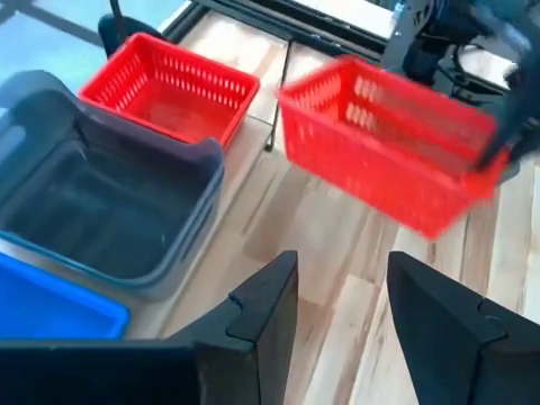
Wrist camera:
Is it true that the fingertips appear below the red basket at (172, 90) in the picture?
yes
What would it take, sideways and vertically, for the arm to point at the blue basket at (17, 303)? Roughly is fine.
left 28 cm / down 14 cm
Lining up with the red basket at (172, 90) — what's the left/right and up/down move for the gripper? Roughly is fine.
left 20 cm / up 4 cm
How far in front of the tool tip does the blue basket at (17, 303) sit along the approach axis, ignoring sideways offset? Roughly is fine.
18 cm
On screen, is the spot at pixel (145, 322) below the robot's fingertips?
yes
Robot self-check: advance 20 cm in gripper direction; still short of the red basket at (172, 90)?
yes
